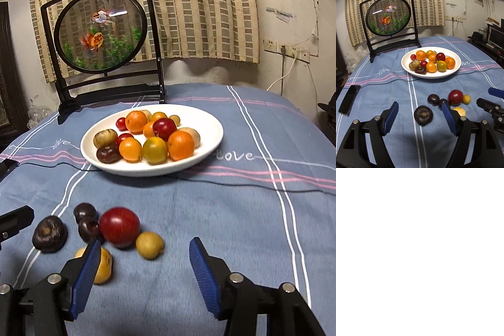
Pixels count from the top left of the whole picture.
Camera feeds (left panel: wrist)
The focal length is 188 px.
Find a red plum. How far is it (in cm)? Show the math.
Pixel: (119, 227)
Edge pixels: (100, 217), (138, 236)
Size in pixels = √((138 − 100)² + (236 − 217)²) = 42 px
True size ≈ 4.2 cm
Depth = focal length × true size / size in pixels = 188 × 4.2 / 42 = 18.8 cm
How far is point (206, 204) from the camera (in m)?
0.219
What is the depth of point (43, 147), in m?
0.431
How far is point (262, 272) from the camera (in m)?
0.146
